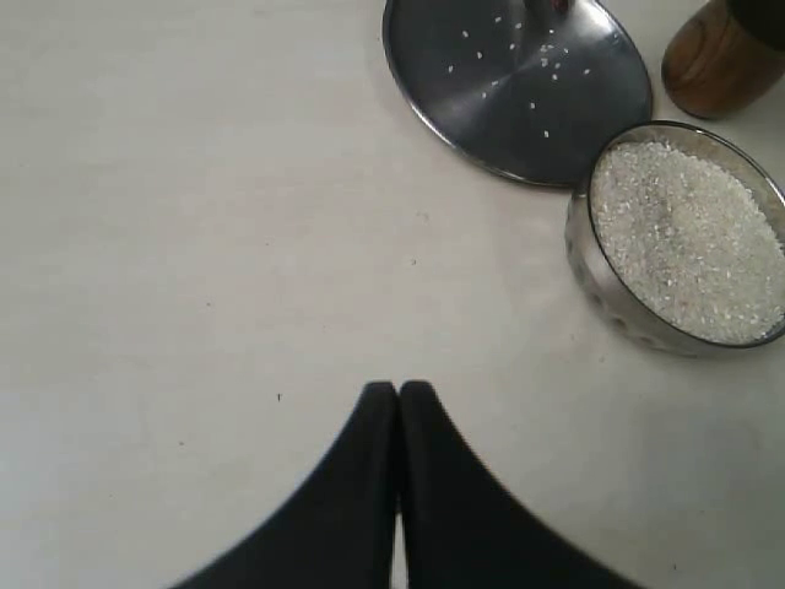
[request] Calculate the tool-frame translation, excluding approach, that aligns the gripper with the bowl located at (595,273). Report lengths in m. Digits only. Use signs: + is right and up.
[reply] [+0.108, -0.044]
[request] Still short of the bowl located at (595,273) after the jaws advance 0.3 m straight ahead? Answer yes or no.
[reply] No.
